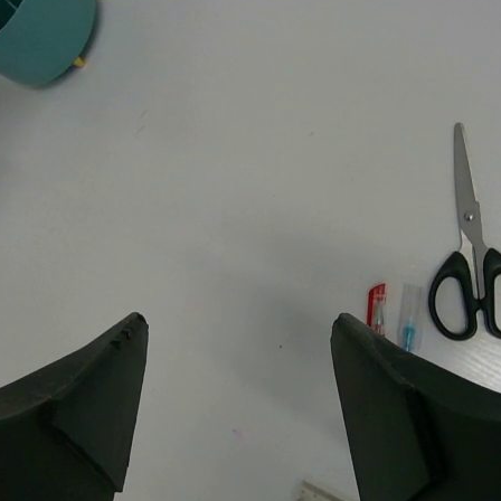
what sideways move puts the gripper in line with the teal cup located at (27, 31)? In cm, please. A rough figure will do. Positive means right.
-20
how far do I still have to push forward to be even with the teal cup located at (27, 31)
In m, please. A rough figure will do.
0.36
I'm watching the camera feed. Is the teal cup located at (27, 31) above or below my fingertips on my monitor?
above
